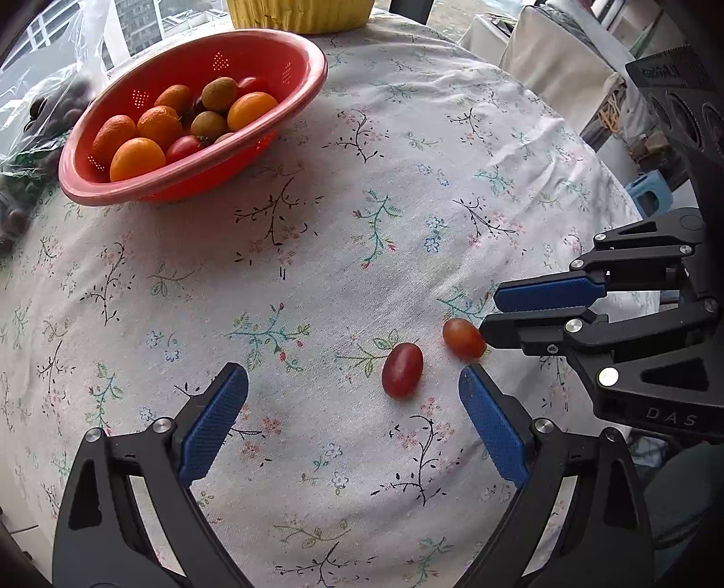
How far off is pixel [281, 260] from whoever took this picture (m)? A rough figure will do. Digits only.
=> 0.15
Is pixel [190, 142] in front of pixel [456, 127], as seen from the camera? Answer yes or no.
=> yes
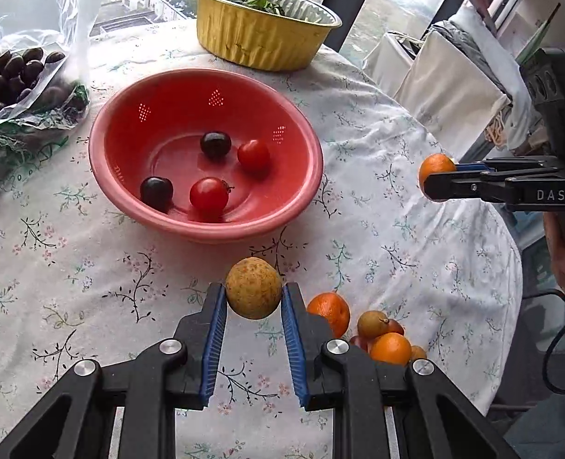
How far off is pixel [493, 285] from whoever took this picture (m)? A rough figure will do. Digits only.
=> 0.35
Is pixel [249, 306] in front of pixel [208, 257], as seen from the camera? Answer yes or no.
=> yes
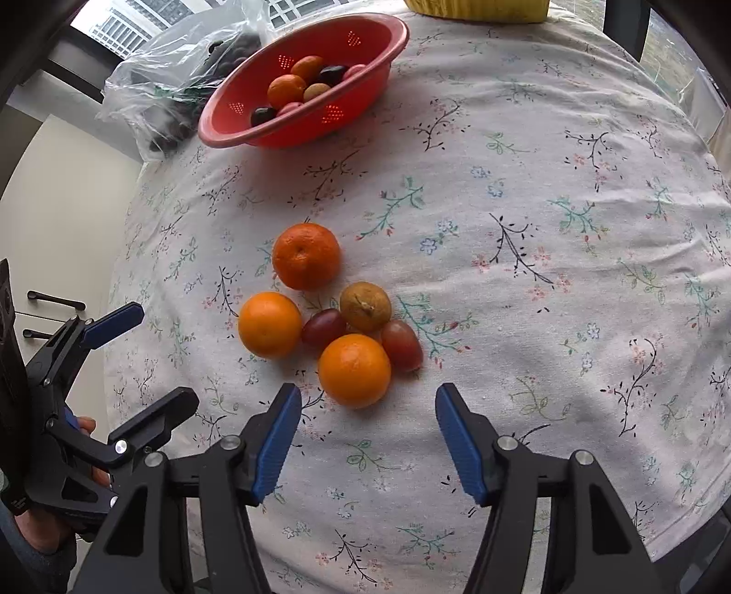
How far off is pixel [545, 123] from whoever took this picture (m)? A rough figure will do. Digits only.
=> 0.14
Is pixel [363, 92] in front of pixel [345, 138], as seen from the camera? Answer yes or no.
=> yes
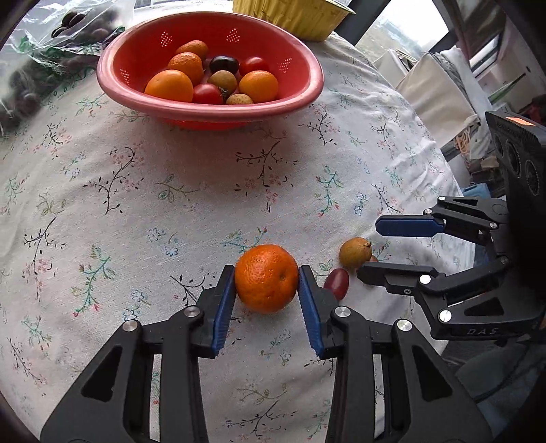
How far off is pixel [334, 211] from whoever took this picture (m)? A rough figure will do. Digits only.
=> 0.18
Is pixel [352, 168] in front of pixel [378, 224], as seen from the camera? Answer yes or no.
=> no
